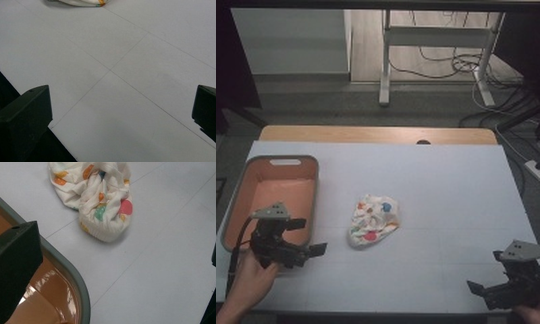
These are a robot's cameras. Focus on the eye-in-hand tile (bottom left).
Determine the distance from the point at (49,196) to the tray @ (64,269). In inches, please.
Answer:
Best guess: 6.5 inches.
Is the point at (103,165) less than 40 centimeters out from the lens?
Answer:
yes
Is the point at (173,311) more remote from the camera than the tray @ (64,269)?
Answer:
yes
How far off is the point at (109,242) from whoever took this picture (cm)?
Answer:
Its depth is about 23.3 centimeters.
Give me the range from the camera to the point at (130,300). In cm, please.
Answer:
20.1 centimeters.
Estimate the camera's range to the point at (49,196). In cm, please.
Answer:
It's about 24.4 centimeters away.
